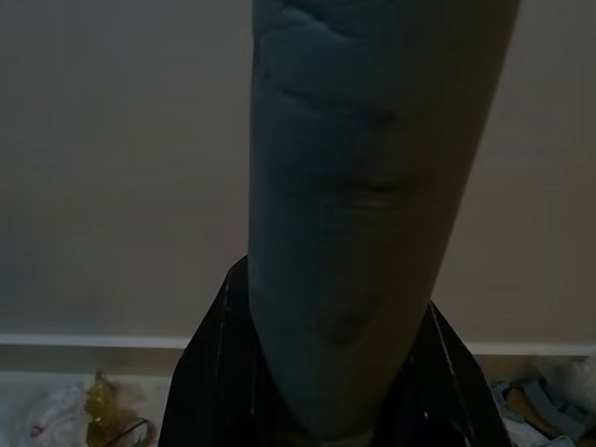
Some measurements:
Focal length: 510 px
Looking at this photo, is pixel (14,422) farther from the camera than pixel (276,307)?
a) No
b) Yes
b
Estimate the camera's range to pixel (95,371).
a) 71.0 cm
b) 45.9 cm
a
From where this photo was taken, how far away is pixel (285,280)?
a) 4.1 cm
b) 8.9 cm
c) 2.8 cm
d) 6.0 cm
d
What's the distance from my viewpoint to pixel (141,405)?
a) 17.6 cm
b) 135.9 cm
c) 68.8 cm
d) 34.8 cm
c
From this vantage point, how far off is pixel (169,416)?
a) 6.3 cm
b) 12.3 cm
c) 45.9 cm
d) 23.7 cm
a
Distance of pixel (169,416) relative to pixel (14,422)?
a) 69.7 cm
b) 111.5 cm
a
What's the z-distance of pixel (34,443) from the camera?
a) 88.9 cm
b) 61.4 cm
b
